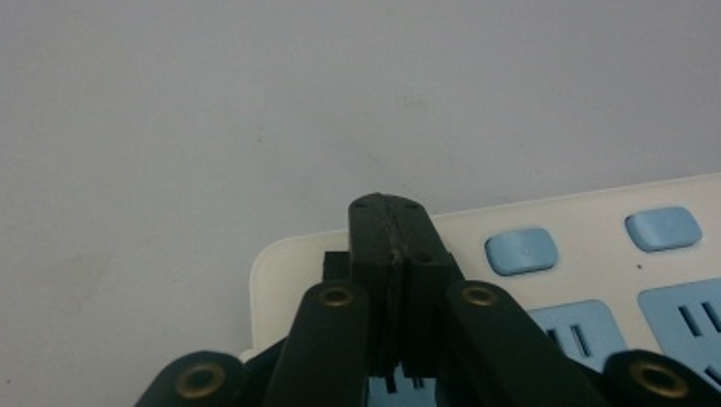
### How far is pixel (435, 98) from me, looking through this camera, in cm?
It's about 18.0 cm away.

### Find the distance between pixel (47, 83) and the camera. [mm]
Looks like 180 mm.

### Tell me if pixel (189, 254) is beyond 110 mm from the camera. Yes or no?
Yes

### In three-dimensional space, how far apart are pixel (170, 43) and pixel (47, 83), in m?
That's roughly 0.056 m.

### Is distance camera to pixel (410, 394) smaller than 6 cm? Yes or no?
No

